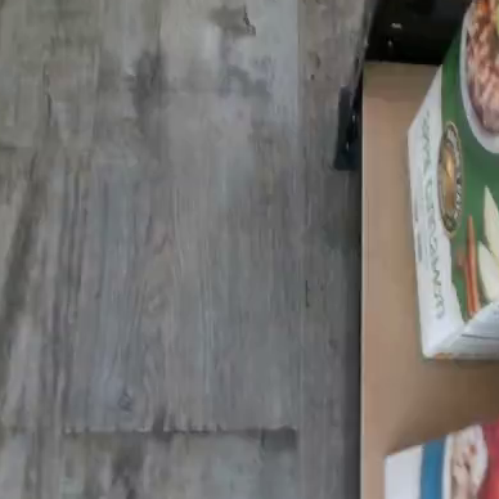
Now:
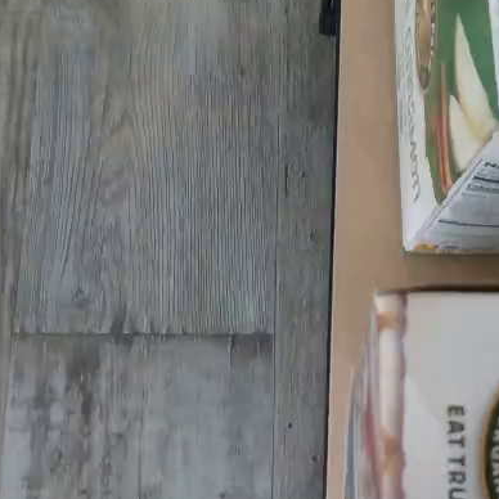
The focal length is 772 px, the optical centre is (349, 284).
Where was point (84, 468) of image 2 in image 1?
out of view
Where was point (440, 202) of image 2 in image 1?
[466, 321]
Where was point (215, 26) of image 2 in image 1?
[243, 162]
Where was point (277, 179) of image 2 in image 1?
[298, 293]
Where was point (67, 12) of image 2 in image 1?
[114, 149]
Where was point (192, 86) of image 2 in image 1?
[223, 213]
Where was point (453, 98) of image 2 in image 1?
[482, 245]
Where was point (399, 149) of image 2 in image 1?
[416, 273]
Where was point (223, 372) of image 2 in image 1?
[253, 466]
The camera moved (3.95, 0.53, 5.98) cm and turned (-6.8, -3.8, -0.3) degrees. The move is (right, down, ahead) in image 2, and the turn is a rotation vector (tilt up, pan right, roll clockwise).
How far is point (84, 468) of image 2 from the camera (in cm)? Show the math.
In image 1: out of view, so can't triangulate
Depth by eye ≈ 38.4 cm
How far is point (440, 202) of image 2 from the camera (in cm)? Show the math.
In image 1: (466, 321)
Lens distortion: small
Corrected for the turn = (466, 321) rotated by (6.8, 3.8, 0.3) degrees = (519, 230)
Disparity in x = 519 - 440 = 79 px
Pixels from centre = 519 - 349 = 170 px
Depth = (focal length · move right - pixels from centre · move ahead) / disparity = (772 · 3.95 - 170 · 5.98) / 79 = (3049.4 - 1016.6) / 79 = 2032.8 / 79 = 25.7 cm
